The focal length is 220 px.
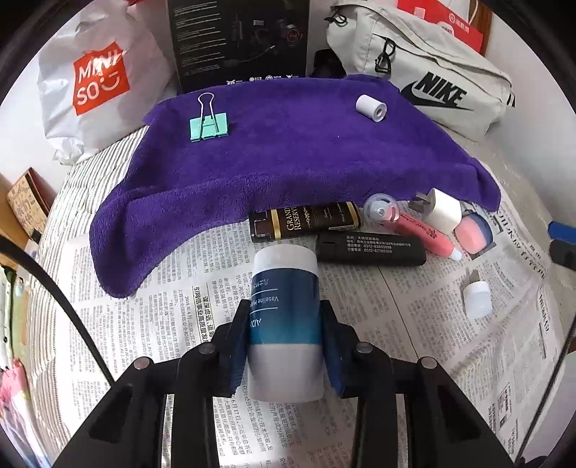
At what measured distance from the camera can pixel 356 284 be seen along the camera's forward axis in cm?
13.4

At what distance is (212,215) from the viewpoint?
0.141m

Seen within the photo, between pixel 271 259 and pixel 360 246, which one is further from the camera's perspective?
pixel 360 246

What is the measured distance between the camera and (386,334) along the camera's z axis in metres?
0.117

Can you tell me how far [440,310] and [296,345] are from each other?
0.363ft

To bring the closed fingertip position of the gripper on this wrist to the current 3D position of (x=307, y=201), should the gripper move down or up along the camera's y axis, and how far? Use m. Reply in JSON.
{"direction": "up", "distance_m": 0.068}

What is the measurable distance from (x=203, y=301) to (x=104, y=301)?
85 mm

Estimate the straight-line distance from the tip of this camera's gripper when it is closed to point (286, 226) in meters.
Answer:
0.052

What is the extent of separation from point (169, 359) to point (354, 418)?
11.2cm

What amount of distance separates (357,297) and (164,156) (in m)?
0.207

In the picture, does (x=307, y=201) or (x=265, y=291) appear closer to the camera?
(x=265, y=291)

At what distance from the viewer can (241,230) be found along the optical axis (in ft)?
0.503

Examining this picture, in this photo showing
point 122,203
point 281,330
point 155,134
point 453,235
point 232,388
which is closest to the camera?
point 232,388

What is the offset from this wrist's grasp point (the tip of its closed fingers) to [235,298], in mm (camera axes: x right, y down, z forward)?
(-29, -5, -1)

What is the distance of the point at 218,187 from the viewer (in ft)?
0.414

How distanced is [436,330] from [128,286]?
210 millimetres

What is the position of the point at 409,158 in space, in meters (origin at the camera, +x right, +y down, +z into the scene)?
(0.135, -0.099, 0.197)

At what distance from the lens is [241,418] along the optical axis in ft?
0.302

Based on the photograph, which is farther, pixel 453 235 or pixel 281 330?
pixel 453 235

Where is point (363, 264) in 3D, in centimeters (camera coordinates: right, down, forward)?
(5.1, 0.9, 13.7)

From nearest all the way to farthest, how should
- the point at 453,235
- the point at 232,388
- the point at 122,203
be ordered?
1. the point at 232,388
2. the point at 122,203
3. the point at 453,235

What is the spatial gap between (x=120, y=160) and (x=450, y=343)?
386 mm

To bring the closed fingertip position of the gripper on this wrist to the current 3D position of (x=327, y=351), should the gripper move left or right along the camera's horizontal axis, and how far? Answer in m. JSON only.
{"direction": "right", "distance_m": 0.019}

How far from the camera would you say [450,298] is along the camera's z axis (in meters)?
0.126

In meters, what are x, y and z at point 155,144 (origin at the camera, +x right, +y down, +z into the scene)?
(-0.125, -0.103, 0.170)

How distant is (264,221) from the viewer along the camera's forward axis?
0.474 ft

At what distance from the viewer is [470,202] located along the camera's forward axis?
0.175 metres
